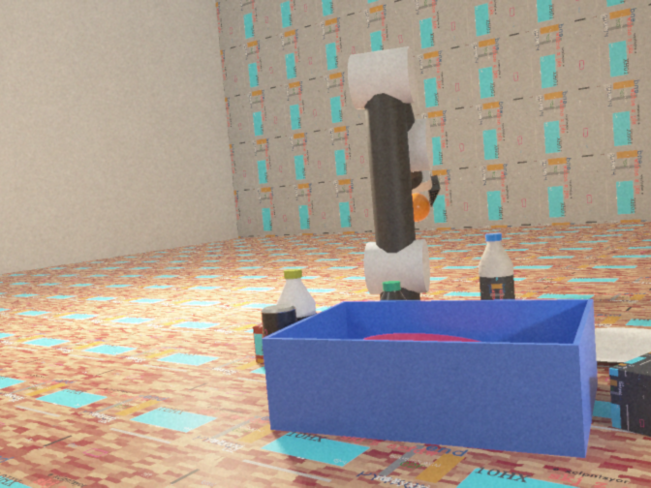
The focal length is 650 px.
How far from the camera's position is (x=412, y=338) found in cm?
96.9

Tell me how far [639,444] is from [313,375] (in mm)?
373

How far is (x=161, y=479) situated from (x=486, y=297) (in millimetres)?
720

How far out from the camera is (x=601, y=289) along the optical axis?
1.62m

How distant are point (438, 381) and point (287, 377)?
19.6 cm

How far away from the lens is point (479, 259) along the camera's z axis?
244.5 cm

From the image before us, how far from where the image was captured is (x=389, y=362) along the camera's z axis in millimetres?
762

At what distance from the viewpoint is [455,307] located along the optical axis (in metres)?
0.98

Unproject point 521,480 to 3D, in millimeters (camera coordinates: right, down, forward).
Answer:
(193, 233, 642)

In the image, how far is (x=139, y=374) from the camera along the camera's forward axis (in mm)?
1186

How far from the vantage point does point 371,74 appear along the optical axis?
1.25m

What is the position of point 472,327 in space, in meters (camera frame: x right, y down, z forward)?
(0.220, 0.125, 0.975)

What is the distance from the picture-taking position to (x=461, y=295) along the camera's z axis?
1.71 metres

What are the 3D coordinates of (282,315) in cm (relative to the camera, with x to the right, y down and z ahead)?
(-6.4, 10.5, 96.0)

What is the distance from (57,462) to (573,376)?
610mm

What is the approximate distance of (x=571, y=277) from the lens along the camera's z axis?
6.084 ft

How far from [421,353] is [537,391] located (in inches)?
5.11
